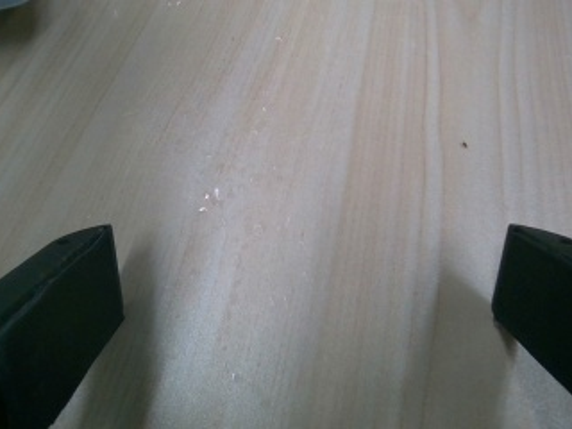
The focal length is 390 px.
Q: Could you work out the distance between the spot at 193,77 and the spot at 392,331?
a) 4.0 inches
b) 8.1 inches
c) 2.0 inches
d) 16.6 inches
A: a) 4.0 inches
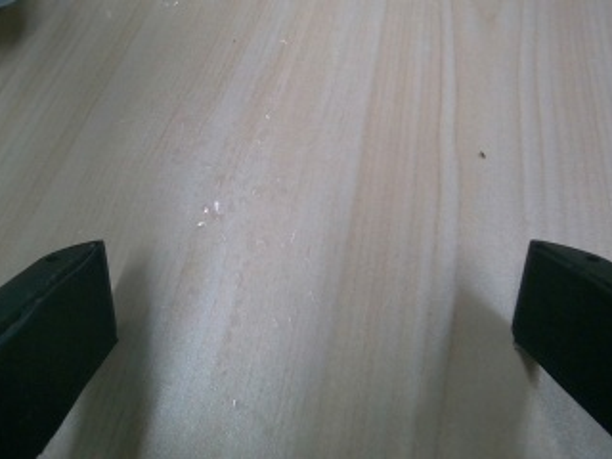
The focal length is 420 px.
Q: Could you work out the distance between the spot at 285,423 and the spot at 500,389?
a) 1.9 inches
b) 3.7 inches
A: a) 1.9 inches
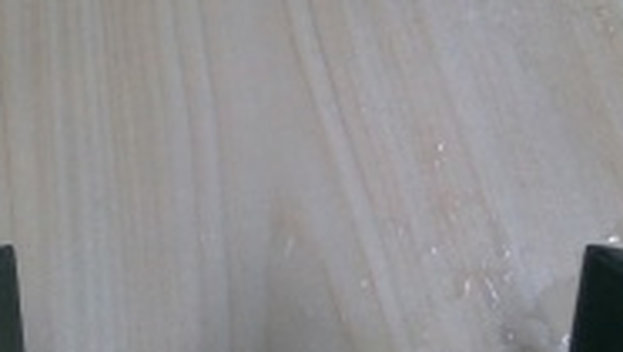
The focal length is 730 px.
Q: Could you work out the distance between the spot at 55,216 and the spot at 266,350?
a) 2.1 inches
b) 0.7 inches
c) 1.2 inches
d) 3.7 inches
A: a) 2.1 inches
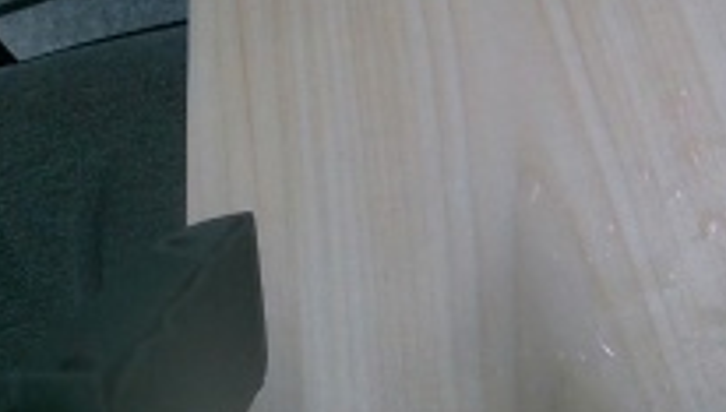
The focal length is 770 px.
Q: Could you work out the distance between the spot at 410,75 and the spot at 660,311?
a) 2.8 inches
b) 0.6 inches
c) 1.0 inches
d) 1.6 inches
A: a) 2.8 inches
